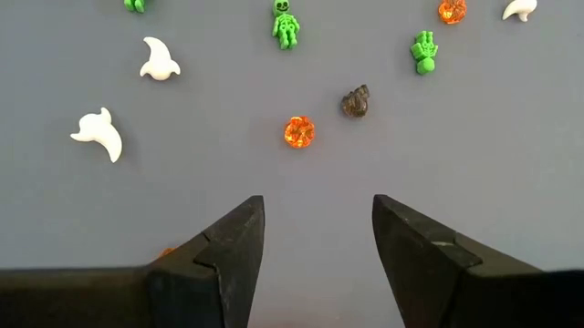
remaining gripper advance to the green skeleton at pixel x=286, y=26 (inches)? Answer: approx. 5.5 inches
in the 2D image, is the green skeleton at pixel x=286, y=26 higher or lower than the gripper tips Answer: higher
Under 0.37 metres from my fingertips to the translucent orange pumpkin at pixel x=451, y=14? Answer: yep
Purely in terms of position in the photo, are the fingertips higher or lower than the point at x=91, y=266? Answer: higher
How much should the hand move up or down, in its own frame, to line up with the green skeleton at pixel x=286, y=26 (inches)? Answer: up 2.9 inches
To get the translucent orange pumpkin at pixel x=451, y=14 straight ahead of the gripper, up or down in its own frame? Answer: up
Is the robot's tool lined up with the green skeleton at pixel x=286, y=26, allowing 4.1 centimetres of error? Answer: nope
